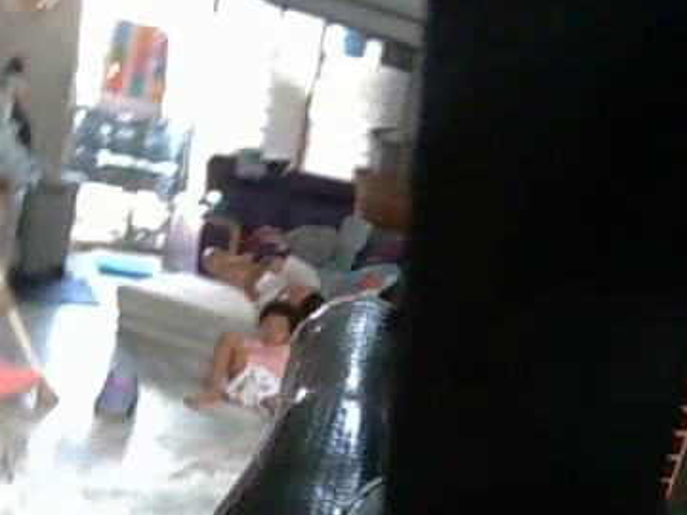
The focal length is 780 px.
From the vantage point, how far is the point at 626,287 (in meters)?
0.053

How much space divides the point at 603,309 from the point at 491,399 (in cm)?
1.0

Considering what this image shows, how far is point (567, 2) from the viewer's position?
52 millimetres

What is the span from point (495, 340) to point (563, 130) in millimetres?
15

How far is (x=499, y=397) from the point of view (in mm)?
56

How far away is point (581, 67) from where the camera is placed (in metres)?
0.052

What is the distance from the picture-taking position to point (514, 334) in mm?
54

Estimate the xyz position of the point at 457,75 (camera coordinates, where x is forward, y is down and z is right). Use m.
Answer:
(0.053, -0.012, 0.008)

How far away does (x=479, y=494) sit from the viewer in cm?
5.7

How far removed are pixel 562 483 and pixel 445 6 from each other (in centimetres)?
3.5

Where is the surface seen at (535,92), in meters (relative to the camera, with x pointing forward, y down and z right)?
(0.052, -0.011, 0.013)

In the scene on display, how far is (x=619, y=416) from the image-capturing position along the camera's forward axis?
55 millimetres

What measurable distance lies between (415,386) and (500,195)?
0.049 ft

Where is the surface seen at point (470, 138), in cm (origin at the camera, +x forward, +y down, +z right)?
(5.3, -0.8, 0.9)

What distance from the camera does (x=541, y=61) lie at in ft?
0.171

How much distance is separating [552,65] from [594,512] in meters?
0.032

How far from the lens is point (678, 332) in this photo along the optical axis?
0.176 ft

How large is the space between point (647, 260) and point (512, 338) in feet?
0.035
